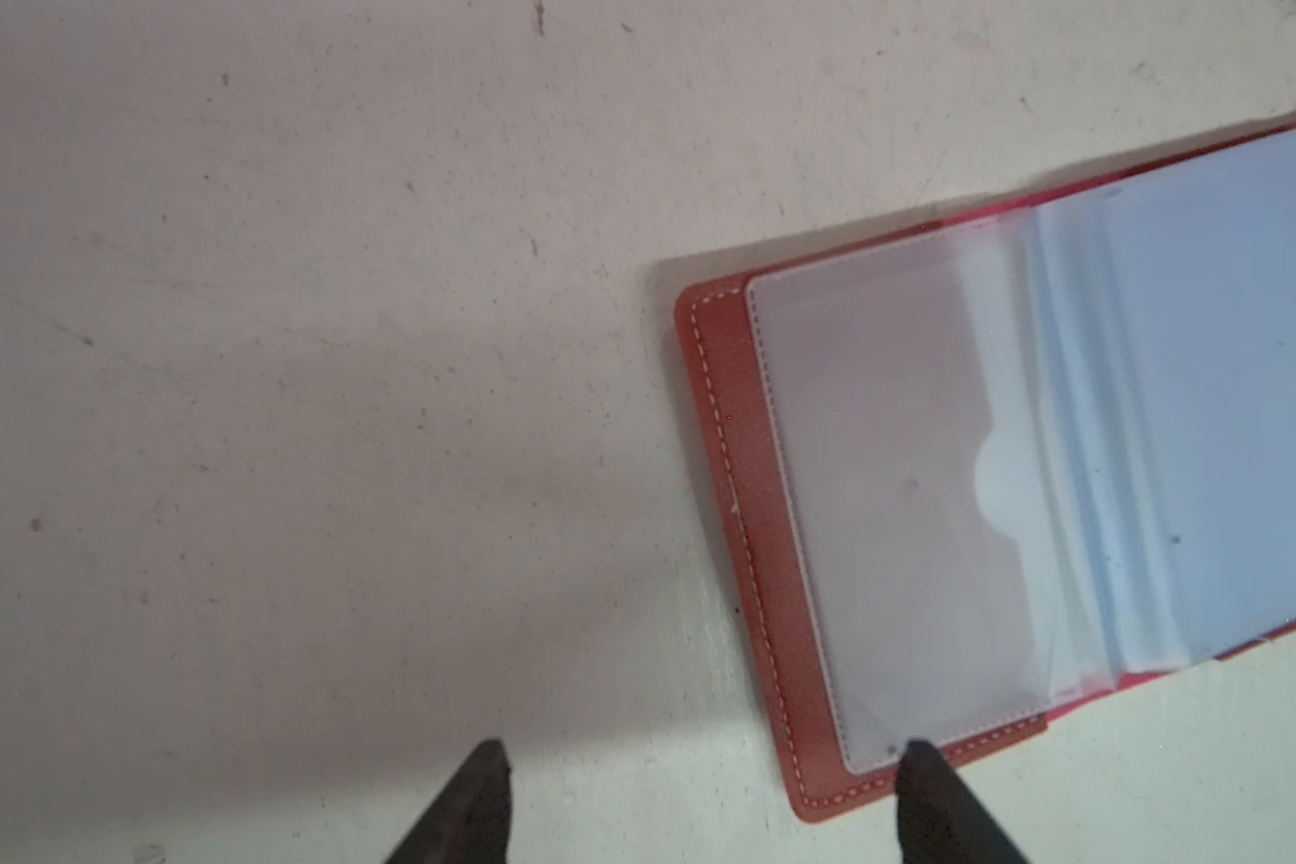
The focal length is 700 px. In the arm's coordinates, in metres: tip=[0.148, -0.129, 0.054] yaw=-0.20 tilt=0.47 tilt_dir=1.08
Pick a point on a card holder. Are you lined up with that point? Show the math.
Card holder: pixel (1061, 469)
Going straight down, the gripper lands at: (663, 657)
Error right in the image ≈ 0.083 m
Error up in the image ≈ 0.035 m
Image right, in the arm's axes = (cos(yaw), sin(yaw)) = (cos(-0.20), sin(-0.20)) = (0.980, -0.199)
Image up, in the arm's axes = (-sin(yaw), cos(yaw)) = (0.199, 0.980)
Move = error right × image right + error up × image up = 0.083 × (0.980, -0.199) + 0.035 × (0.199, 0.980) = (0.088, 0.018) m
New position = tip + move = (0.148, -0.129) + (0.088, 0.018) = (0.236, -0.111) m
Length of the move = √(0.088² + 0.018²) = 0.090 m
Lined up (within 0.02 m)? 0.090 ≥ 0.02, so no
